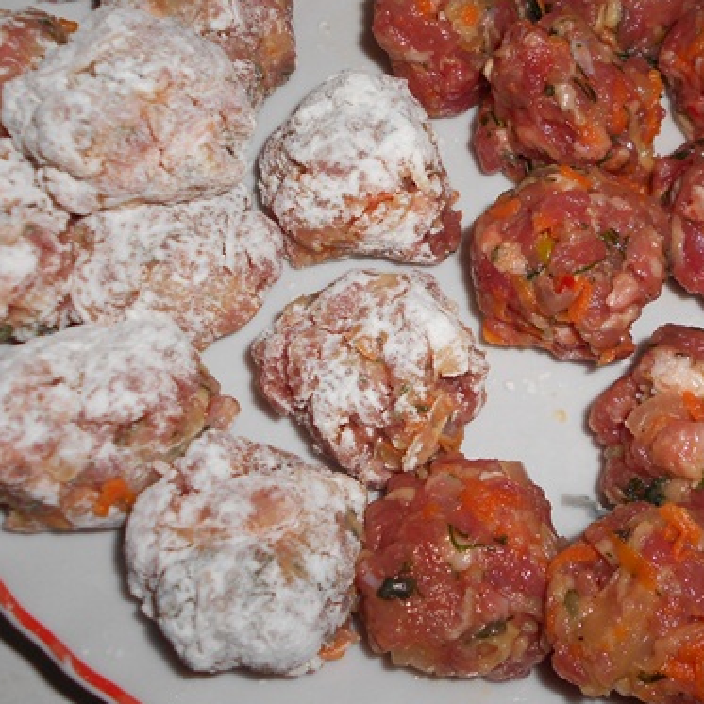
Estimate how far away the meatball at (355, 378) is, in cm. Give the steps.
Edges: (270, 408), (457, 311)
Actual size ≈ 3.9 cm
Apparent size = √((457 - 270)² + (408 - 311)²) = 211 px
Focal length ≈ 990 px
Depth = focal length × actual size / apparent size = 990 × 3.9 / 211 = 18.3 cm
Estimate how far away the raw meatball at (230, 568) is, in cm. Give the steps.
Edges: (217, 429), (217, 673)
Actual size ≈ 4.2 cm
Apparent size = 673 - 429 = 244 px
Depth = focal length × actual size / apparent size = 990 × 4.2 / 244 = 17.0 cm
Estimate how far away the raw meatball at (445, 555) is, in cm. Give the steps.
Edges: (457, 455), (457, 679)
Actual size ≈ 3.9 cm
Apparent size = 679 - 455 = 224 px
Depth = focal length × actual size / apparent size = 990 × 3.9 / 224 = 17.2 cm
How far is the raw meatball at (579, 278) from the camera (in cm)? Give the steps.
Edges: (566, 167), (568, 361)
Actual size ≈ 3.9 cm
Apparent size = √((568 - 566)² + (361 - 167)²) = 194 px
Depth = focal length × actual size / apparent size = 990 × 3.9 / 194 = 19.9 cm
